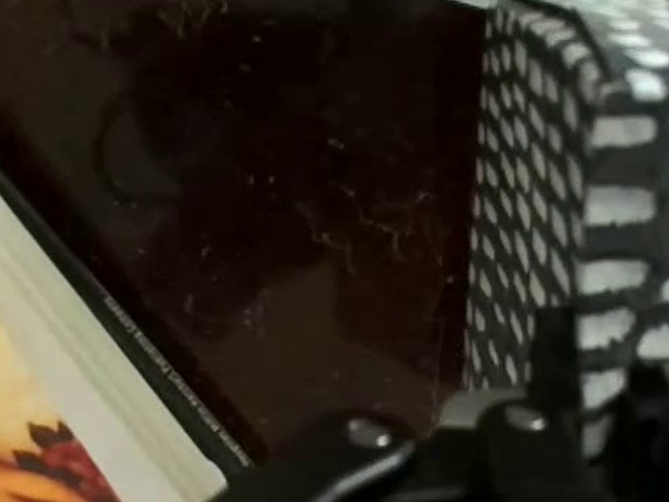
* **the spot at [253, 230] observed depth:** 28.7 cm
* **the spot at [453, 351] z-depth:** 30.1 cm
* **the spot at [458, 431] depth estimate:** 12.9 cm
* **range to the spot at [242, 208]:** 28.6 cm
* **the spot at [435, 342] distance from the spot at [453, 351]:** 0.6 cm
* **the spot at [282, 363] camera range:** 29.6 cm
